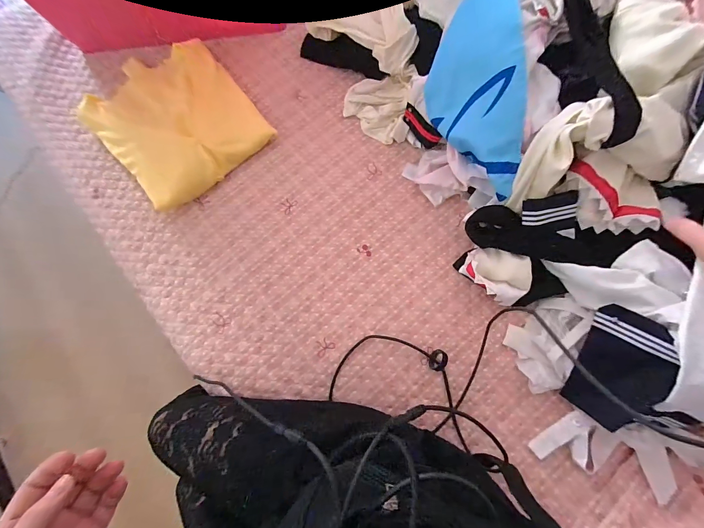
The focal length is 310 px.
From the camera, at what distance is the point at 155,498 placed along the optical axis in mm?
1392

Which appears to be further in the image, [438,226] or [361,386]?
[438,226]

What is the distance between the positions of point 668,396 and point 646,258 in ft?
0.610

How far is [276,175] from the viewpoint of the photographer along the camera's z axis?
1.963 ft

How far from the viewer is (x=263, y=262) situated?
558 mm

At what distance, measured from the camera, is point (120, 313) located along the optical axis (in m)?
1.462

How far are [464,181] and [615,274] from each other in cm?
26.2

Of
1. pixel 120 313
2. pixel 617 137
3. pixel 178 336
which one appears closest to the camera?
pixel 617 137

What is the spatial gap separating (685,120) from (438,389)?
1.762 ft

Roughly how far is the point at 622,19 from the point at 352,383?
68.9 cm

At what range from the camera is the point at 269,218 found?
0.578 m

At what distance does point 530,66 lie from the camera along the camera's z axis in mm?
449

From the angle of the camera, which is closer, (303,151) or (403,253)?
(403,253)

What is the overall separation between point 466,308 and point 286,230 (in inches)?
13.69

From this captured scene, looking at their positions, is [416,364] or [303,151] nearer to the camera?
[416,364]

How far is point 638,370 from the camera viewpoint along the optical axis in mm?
410

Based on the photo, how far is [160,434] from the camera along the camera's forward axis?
0.441 m

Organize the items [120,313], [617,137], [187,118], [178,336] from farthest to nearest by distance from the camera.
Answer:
[120,313] > [187,118] > [178,336] > [617,137]

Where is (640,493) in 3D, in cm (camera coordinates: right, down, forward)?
(42.3, 33.5, 44.9)

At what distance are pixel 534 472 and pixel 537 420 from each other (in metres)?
0.074

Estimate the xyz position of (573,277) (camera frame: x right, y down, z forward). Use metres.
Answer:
(0.346, 0.022, 0.480)

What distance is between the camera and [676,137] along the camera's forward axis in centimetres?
43.2

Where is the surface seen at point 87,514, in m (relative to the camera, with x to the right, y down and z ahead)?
(-0.208, 0.197, 0.241)
